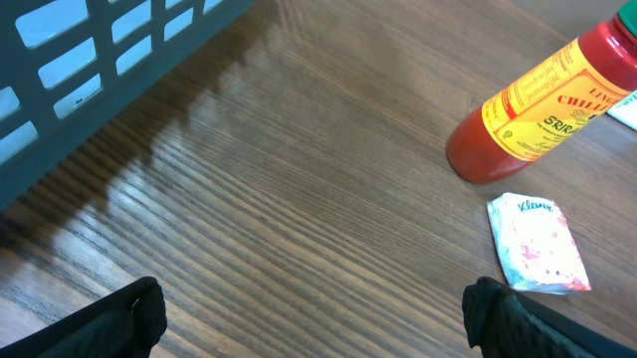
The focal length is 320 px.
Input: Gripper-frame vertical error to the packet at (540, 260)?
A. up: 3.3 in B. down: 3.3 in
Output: B
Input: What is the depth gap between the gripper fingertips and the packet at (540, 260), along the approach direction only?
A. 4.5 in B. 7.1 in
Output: A
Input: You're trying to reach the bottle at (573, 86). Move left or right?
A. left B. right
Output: B
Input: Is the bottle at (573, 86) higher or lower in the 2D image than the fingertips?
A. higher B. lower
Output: A
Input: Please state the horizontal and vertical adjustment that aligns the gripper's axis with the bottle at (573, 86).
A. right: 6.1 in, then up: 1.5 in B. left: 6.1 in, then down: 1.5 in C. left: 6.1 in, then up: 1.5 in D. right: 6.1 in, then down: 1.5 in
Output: A
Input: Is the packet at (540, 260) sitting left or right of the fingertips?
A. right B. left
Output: A
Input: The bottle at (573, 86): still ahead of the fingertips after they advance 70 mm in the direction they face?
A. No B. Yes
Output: B
